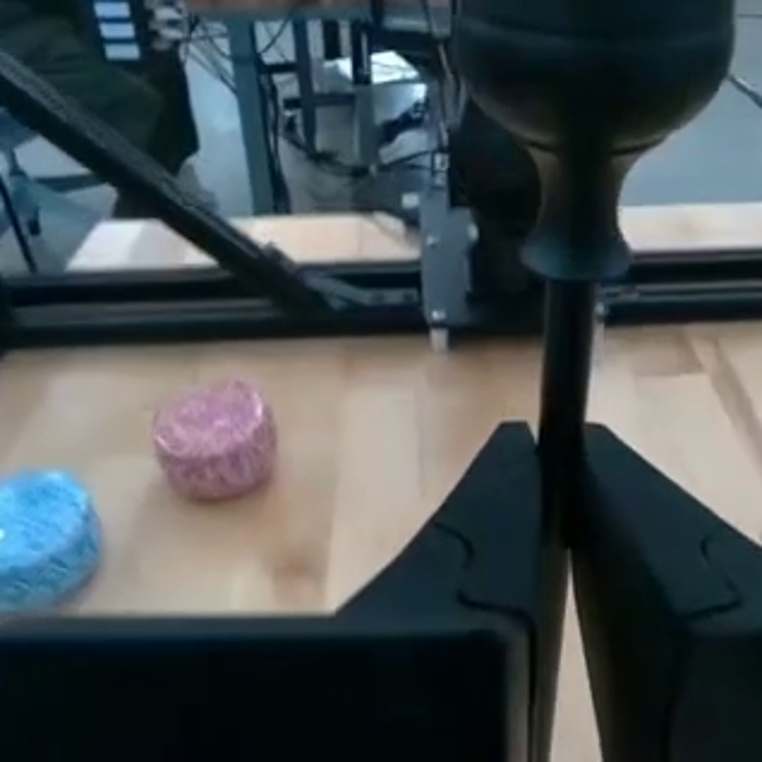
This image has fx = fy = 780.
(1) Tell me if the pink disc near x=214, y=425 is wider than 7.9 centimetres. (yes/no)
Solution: No
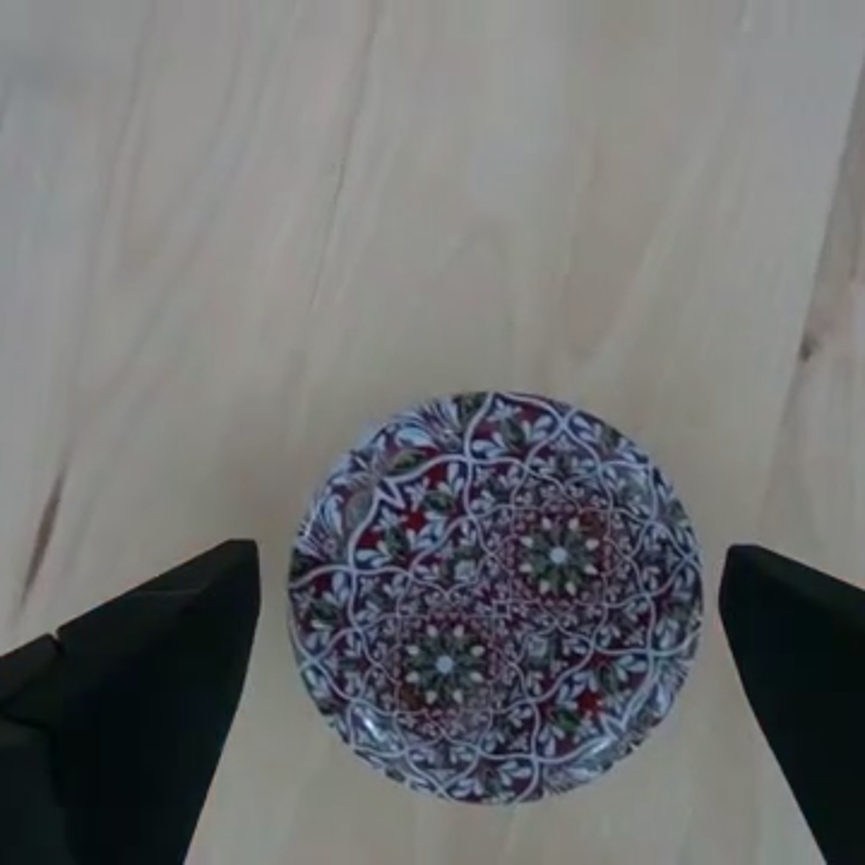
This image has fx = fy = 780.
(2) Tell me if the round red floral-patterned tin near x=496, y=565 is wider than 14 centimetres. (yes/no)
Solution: No
